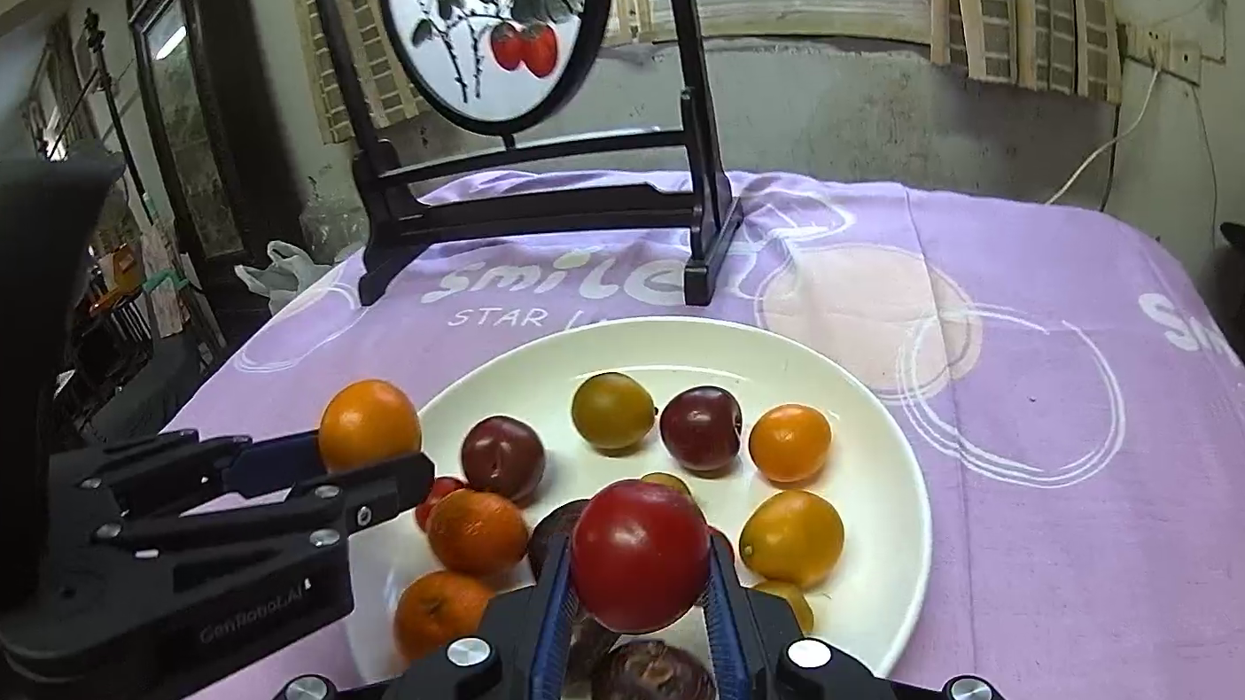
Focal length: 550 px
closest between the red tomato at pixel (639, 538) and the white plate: The red tomato.
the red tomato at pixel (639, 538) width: 3 centimetres.
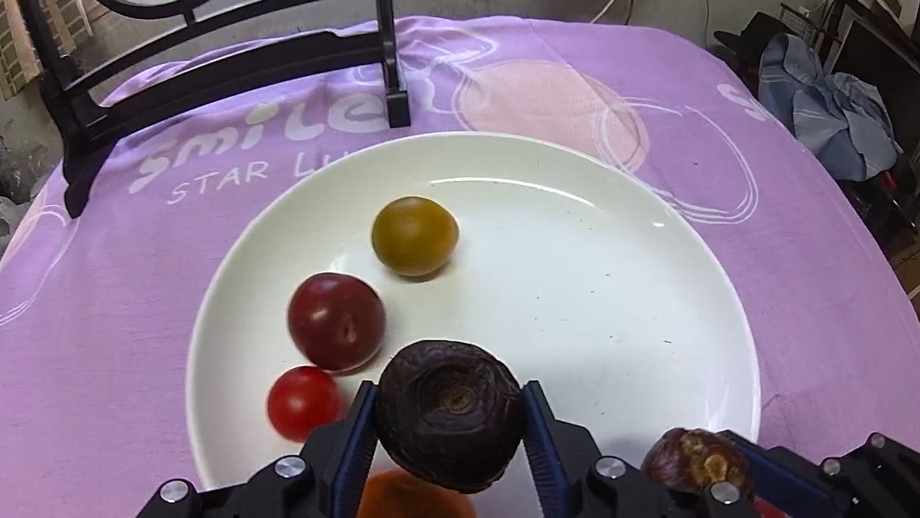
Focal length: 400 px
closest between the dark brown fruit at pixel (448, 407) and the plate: The dark brown fruit.
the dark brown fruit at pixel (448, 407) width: 4 centimetres.
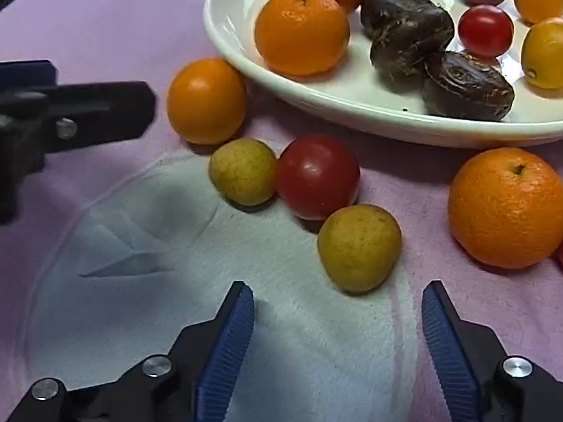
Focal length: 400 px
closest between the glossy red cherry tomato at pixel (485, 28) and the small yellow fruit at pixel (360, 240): The small yellow fruit.
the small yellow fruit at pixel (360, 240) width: 3 centimetres.
